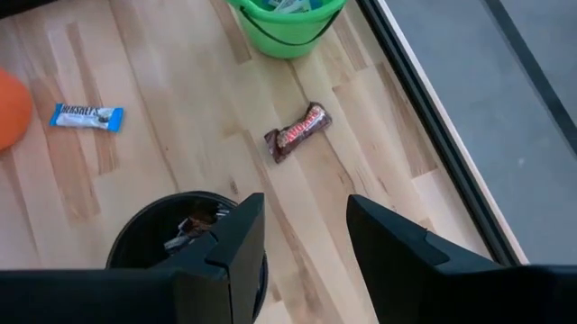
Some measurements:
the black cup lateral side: left
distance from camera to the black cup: 0.348 meters
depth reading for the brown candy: 0.383 meters
